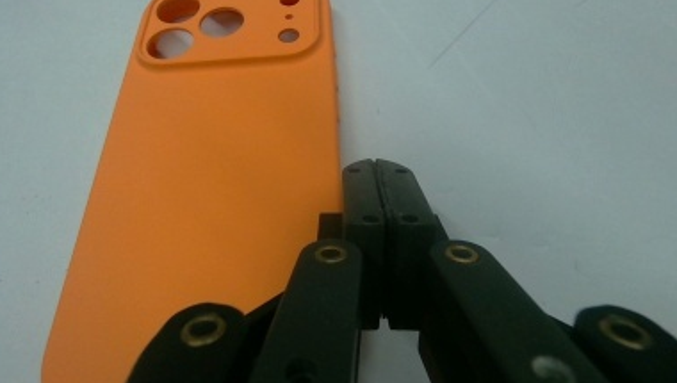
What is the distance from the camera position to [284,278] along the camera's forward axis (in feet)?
0.297

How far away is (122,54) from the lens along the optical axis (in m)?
0.154

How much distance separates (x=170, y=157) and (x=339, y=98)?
6.1 centimetres

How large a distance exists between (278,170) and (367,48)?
0.242 feet

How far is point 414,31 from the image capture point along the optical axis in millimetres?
153

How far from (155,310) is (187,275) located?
0.40 inches

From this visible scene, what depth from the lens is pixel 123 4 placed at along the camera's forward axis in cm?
16.8

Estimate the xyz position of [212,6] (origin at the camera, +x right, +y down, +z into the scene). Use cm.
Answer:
(-4.8, -7.1, 14.7)

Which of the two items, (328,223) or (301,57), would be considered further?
(301,57)

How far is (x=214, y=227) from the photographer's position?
3.81 inches

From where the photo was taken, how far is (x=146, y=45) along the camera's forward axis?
13.5 centimetres

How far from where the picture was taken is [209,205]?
9.9 cm

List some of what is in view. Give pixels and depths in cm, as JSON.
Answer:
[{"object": "orange phone case", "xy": [207, 191], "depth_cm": 10.1}]

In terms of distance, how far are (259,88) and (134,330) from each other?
7.4cm

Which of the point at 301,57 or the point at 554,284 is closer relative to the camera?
the point at 554,284

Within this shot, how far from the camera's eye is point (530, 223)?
11.5 centimetres

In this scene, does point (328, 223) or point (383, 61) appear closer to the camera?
point (328, 223)

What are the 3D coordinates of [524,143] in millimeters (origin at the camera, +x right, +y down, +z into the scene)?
(62, -16, 128)
